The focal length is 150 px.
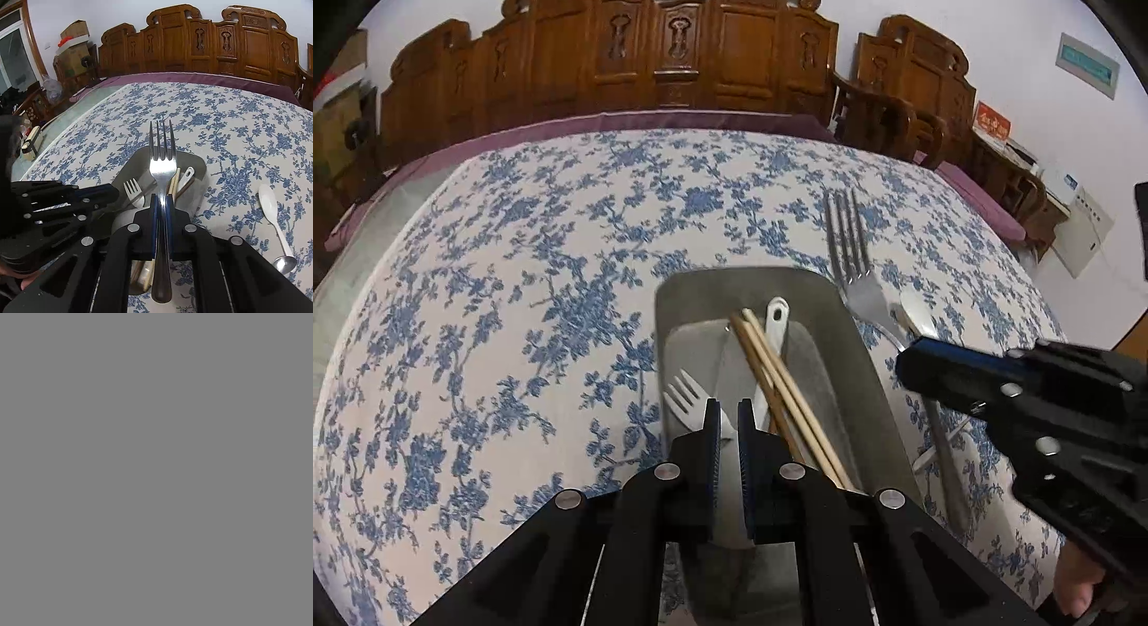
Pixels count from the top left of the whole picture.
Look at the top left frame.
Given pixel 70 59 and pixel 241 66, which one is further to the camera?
pixel 70 59

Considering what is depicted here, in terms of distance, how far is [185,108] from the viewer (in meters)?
0.42

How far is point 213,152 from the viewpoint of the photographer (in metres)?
0.28

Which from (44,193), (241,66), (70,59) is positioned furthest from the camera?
(70,59)

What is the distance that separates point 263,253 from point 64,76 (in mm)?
2181

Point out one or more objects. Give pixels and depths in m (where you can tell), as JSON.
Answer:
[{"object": "steel fork", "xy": [162, 166], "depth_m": 0.138}, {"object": "tray", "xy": [196, 166], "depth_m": 0.226}, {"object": "small metal spoon", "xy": [285, 263]}, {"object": "white plastic spoon", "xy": [270, 205], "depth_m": 0.175}]

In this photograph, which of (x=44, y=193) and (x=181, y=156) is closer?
(x=44, y=193)

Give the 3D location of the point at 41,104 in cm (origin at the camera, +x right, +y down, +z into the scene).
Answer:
(-133.6, -62.0, 125.3)

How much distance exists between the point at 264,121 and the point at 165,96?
1.154ft

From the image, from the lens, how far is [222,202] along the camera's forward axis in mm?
208

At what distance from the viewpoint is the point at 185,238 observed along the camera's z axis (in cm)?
7.3

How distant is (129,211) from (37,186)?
0.14 m

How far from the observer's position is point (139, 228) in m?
0.08

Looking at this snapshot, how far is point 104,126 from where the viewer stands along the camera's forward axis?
1.451ft

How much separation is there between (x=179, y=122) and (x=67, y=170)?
32.2 cm

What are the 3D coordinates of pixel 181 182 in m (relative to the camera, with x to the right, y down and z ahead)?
(0.041, 0.042, 0.237)

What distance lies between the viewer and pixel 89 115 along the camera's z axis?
1.807 feet

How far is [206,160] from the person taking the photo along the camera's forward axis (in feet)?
0.89
